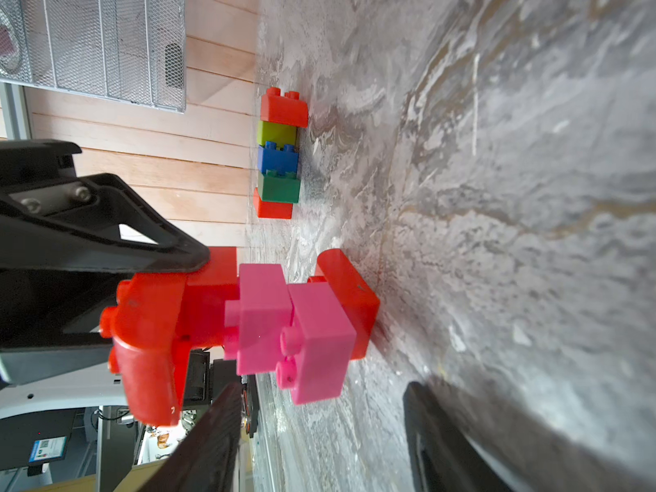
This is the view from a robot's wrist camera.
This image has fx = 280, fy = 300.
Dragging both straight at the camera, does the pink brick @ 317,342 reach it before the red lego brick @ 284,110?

yes

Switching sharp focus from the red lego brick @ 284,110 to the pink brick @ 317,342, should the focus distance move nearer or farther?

nearer

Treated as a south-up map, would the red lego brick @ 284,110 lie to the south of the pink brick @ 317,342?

yes

